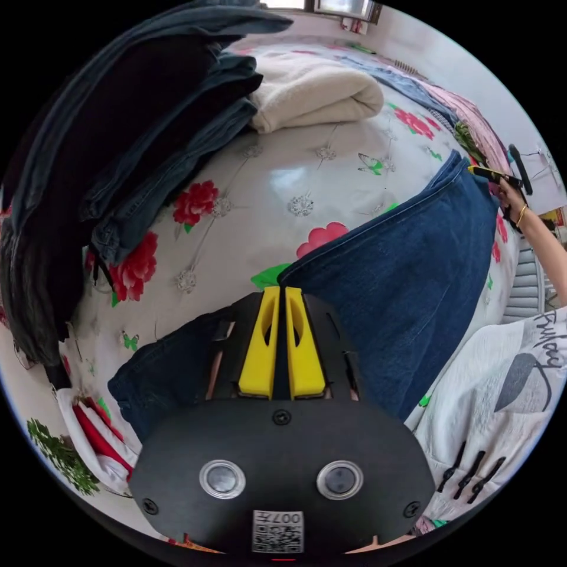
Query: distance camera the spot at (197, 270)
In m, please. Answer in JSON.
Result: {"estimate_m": 0.223}
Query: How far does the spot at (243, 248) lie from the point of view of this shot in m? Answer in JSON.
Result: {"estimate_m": 0.223}
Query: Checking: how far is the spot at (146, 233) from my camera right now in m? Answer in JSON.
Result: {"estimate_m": 0.224}
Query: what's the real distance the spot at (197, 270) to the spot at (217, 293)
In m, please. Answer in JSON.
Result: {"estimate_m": 0.048}
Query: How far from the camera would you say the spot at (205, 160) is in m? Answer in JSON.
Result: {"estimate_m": 0.218}
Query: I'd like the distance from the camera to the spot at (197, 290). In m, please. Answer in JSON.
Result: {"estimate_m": 0.221}
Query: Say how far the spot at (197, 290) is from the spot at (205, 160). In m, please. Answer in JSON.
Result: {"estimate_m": 0.225}
